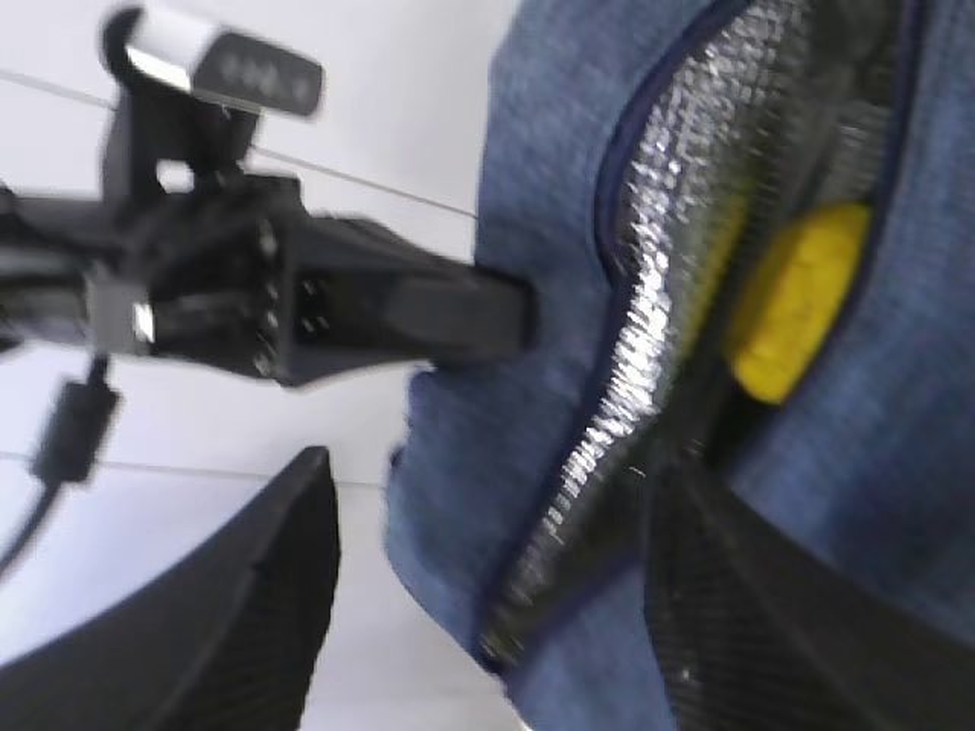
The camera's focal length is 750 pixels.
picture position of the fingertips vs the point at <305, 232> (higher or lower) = lower
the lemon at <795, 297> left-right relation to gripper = right
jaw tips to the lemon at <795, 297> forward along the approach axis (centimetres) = 8.9
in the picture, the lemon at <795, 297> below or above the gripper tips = above
